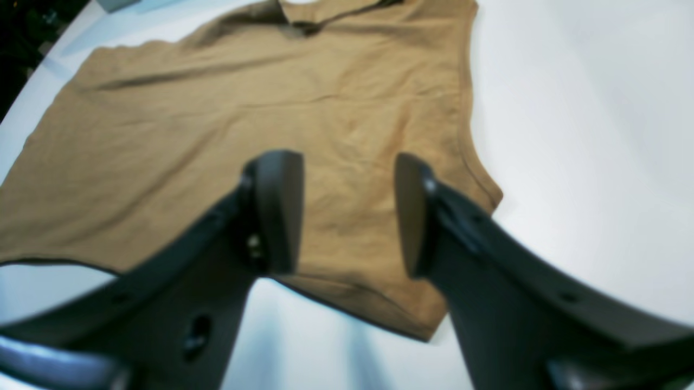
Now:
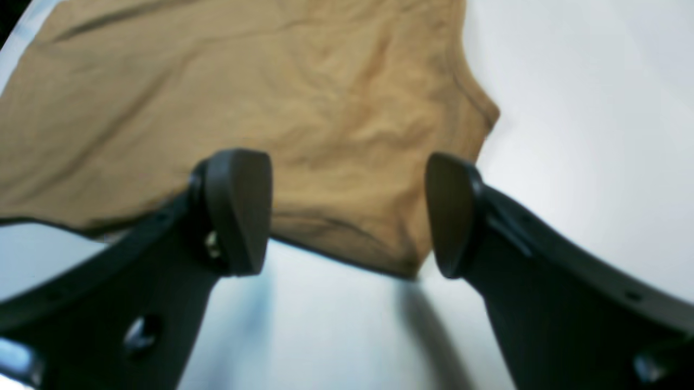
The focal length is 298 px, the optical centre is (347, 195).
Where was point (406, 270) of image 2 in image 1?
[423, 333]
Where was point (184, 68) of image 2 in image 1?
[226, 130]
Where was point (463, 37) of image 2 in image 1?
[472, 122]
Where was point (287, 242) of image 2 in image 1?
[318, 300]
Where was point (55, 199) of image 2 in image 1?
[106, 243]
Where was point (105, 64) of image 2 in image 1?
[154, 120]
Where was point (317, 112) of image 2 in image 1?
[345, 182]
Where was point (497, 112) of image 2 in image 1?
[501, 195]
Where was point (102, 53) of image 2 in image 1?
[151, 109]
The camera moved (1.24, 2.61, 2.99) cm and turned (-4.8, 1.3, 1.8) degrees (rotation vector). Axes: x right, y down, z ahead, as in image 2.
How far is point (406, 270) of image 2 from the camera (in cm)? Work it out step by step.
Match in image 1: (423, 333)
Lens distortion: small
Corrected for the turn = (423, 333) rotated by (4.8, -1.3, -1.8) degrees = (417, 301)
Disparity in y = 301 - 270 = 31 px
Pixels from centre = 301 - 195 = 106 px
Depth = (focal length · move down - pixels from centre · move ahead) / disparity = (298 · 2.61 - 106 · 2.99) / 31 = (777.78 - 316.94) / 31 = 460.84 / 31 = 14.9 cm
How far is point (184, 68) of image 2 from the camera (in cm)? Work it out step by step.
Match in image 1: (226, 130)
Lens distortion: small
Corrected for the turn = (226, 130) rotated by (4.8, -1.3, -1.8) degrees = (213, 107)
Disparity in y = 107 - 68 = 39 px
Pixels from centre = 107 - 195 = -88 px
Depth = (focal length · move down - pixels from centre · move ahead) / disparity = (298 · 2.61 - (-88) · 2.99) / 39 = (777.78 - (-263.12)) / 39 = 1040.9 / 39 = 26.7 cm
